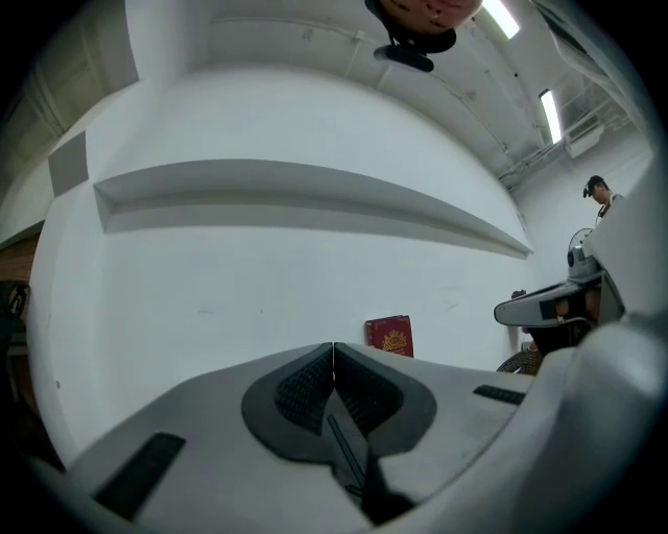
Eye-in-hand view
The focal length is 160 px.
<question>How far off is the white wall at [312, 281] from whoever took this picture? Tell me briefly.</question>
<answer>Its depth is about 53.4 centimeters.</answer>
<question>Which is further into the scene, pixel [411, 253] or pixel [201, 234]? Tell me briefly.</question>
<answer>Pixel [411, 253] is farther.</answer>
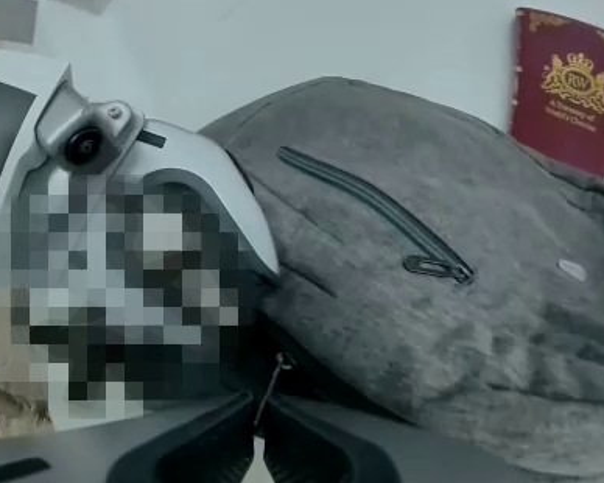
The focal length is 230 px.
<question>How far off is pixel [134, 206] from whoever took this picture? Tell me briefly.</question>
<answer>Its depth is about 9.8 centimeters.</answer>
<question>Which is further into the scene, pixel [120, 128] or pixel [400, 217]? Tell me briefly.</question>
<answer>Pixel [400, 217] is farther.</answer>
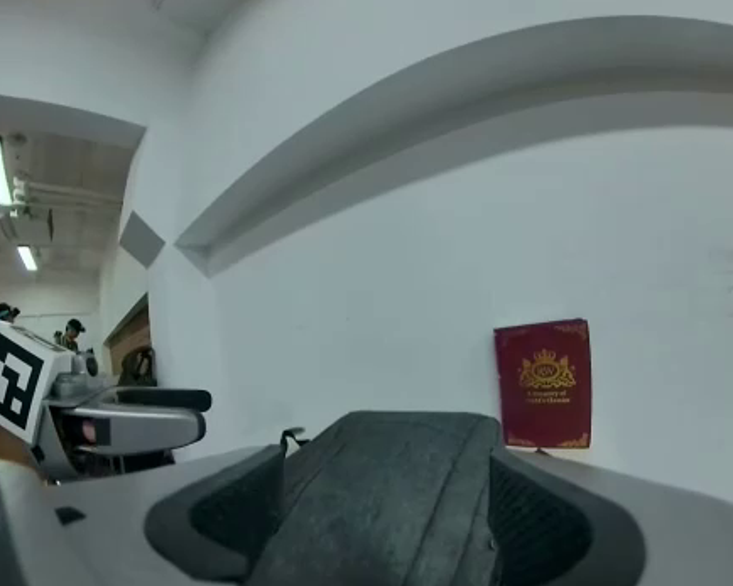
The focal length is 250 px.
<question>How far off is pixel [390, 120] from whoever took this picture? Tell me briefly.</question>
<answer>Its depth is about 56.6 centimeters.</answer>
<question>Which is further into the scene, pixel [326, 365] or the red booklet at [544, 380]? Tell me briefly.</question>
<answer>Pixel [326, 365] is farther.</answer>
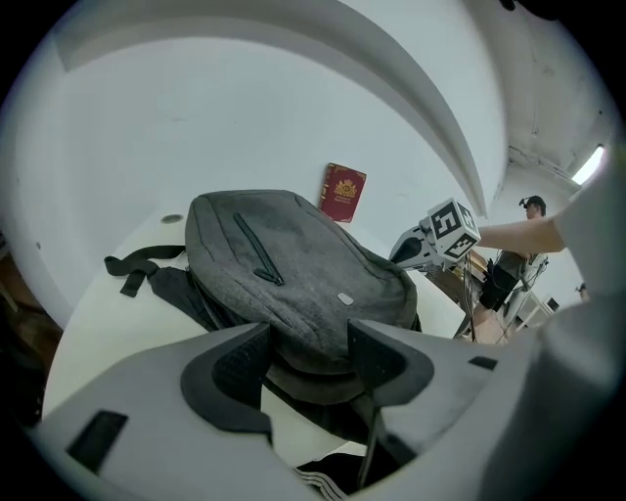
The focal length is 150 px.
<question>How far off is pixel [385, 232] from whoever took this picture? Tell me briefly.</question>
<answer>Its depth is about 91.9 centimeters.</answer>
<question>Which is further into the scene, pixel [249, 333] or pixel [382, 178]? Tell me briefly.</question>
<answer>Pixel [382, 178] is farther.</answer>
